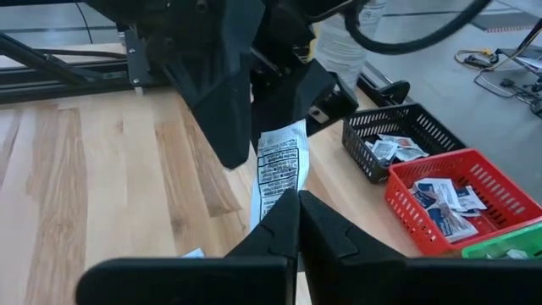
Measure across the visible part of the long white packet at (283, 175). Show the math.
Actual span ≈ 2.4 cm
Opposite edges: (256, 172), (306, 178)
Span in the image = √((306 − 256)² + (178 − 172)²) = 50 px
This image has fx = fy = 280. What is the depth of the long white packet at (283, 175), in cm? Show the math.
Depth = focal length × actual span / span in the image = 280 × 2.4 / 50 = 13.4 cm
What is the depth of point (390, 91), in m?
0.527
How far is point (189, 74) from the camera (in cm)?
13.4
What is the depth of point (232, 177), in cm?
37.6
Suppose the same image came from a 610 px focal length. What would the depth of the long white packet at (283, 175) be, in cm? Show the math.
Depth = focal length × actual span / span in the image = 610 × 2.4 / 50 = 29.3 cm
